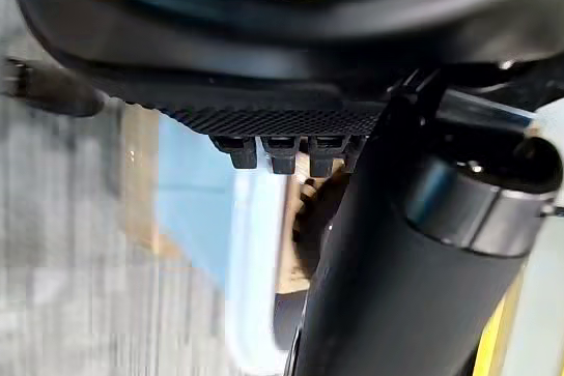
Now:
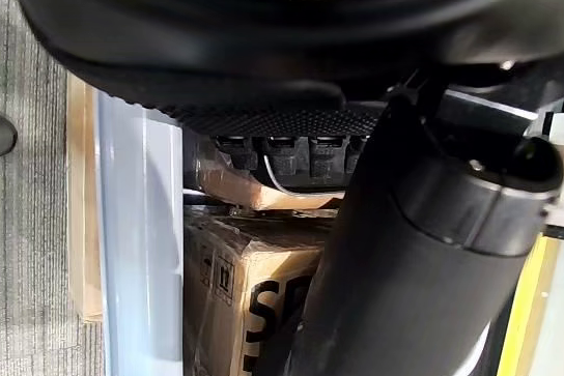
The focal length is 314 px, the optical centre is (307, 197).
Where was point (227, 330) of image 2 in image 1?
hidden
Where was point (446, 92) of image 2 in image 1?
on the gripper
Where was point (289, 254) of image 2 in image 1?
hidden
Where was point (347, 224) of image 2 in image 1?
on the gripper
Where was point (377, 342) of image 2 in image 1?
on the gripper
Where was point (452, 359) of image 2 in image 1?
on the gripper
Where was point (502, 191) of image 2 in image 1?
on the gripper
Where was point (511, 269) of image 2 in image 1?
on the gripper
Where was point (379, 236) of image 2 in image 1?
on the gripper
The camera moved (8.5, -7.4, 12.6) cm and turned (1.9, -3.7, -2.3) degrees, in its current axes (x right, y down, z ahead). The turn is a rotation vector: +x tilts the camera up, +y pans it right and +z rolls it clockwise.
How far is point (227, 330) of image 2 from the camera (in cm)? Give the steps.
Same point in image 1: hidden, so can't triangulate
Depth by eye ≈ 11.0 cm
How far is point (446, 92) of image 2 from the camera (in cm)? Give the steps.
Same point in image 1: it moves with the camera, so can't triangulate
Depth by eye ≈ 5.7 cm
